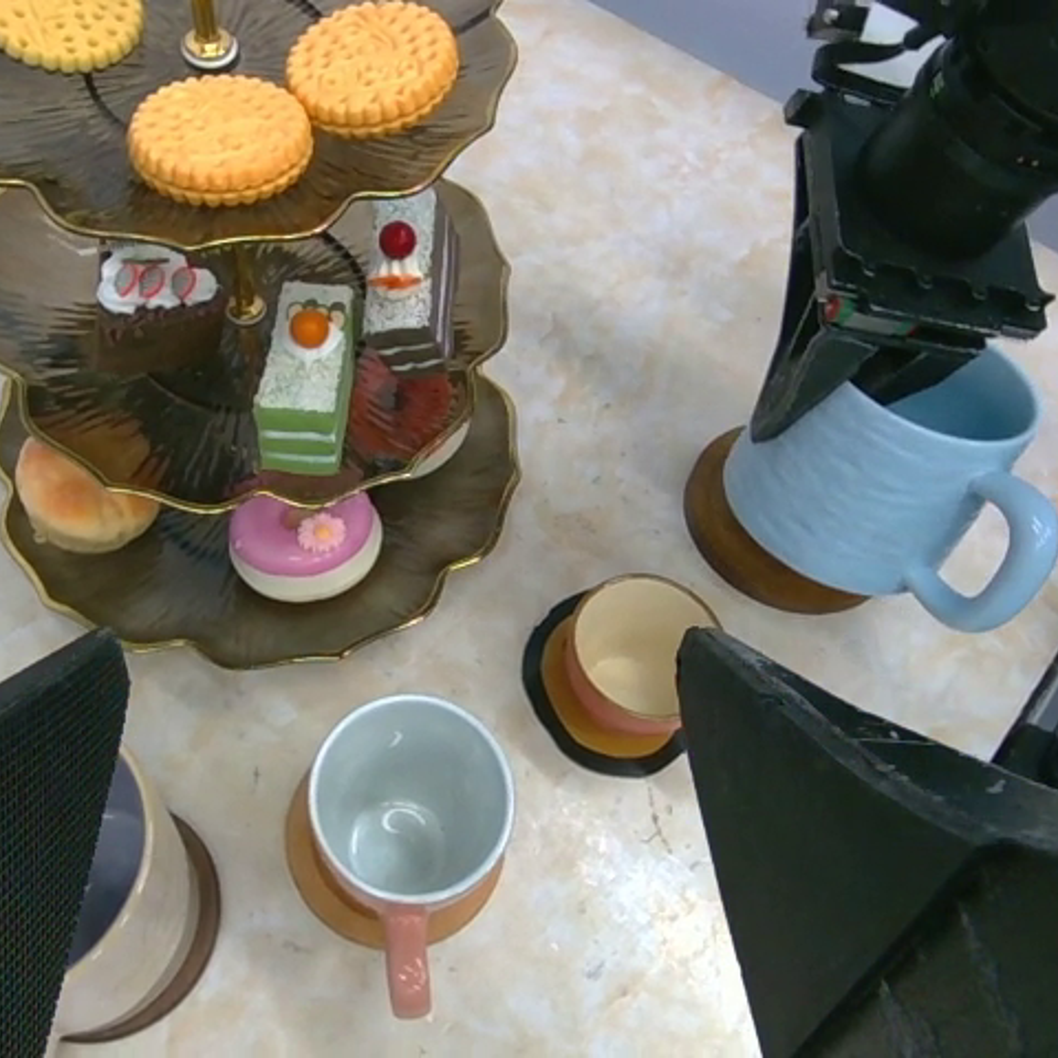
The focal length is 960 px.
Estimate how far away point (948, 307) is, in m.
0.317
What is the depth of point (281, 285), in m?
0.383
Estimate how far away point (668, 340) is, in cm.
55.0
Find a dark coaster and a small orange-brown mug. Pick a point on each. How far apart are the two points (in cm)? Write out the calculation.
Dark coaster: at (616, 754), depth: about 41.7 cm
Small orange-brown mug: at (635, 616), depth: about 39.4 cm
Difference across the image: about 6.3 cm
Depth difference = 41.7 - 39.4 = 2.3 cm
Straight-line distance = sqrt(difference across the image^2 + depth difference^2) = sqrt(6.3^2 + 2.3^2) = 6.7 cm
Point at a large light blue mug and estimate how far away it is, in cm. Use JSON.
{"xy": [862, 490], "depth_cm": 36.7}
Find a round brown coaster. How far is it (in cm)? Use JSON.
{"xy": [732, 552], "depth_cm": 46.2}
